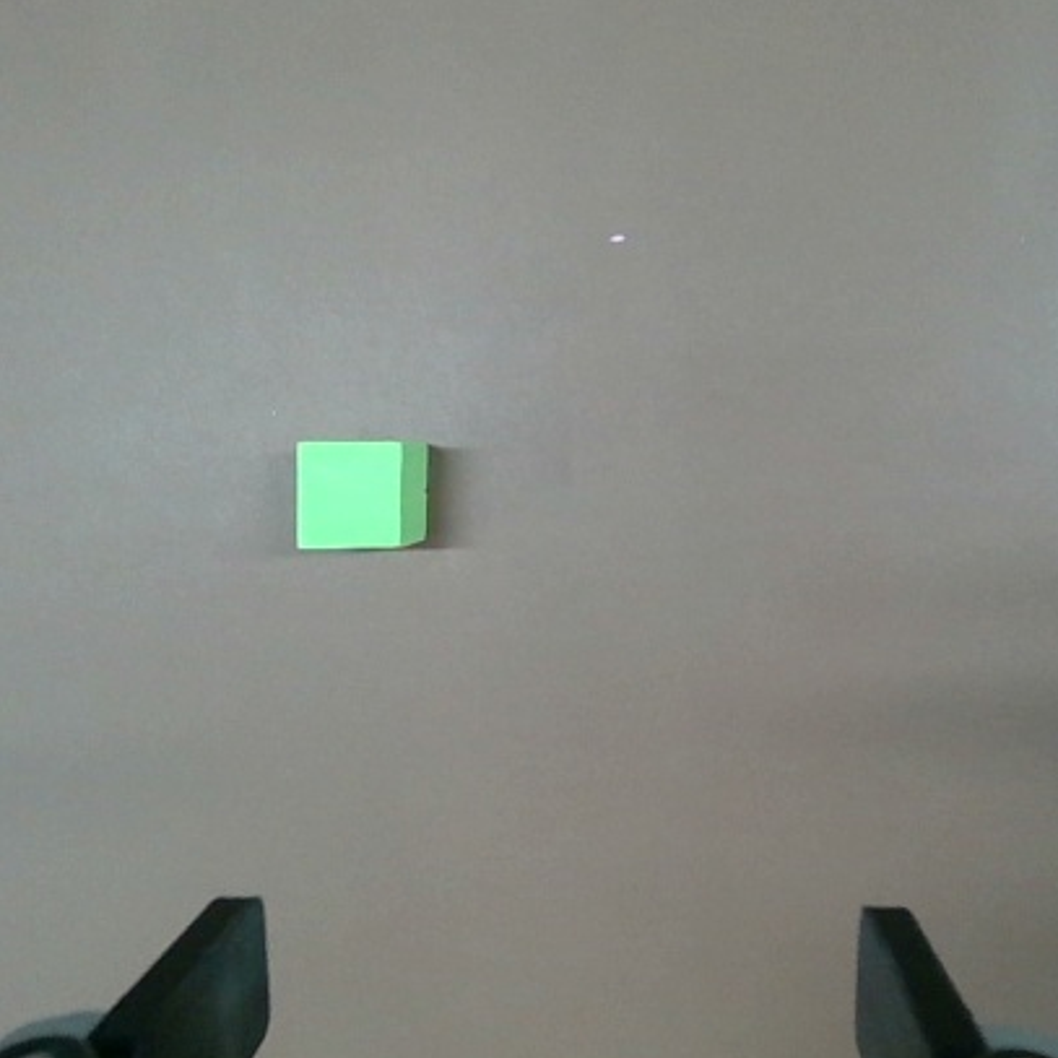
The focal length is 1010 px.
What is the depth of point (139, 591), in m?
0.634
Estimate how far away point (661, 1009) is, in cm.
64.3
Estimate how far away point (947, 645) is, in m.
0.610
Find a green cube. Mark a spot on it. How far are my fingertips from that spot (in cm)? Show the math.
Where the fingertips would meet: at (563, 958), depth ≈ 16.4 cm
Green cube: at (362, 490), depth ≈ 55.9 cm
Forward = object depth - fingertip depth = 55.9 - 16.4 = 39.5 cm
Right of the fingertips ≈ -13.6 cm
Down from the fingertips ≈ -11.1 cm
Straight-line distance = √(forward² + right² + down²) = √(39.5² + (-13.6)² + (-11.1)²) = 43.2 cm
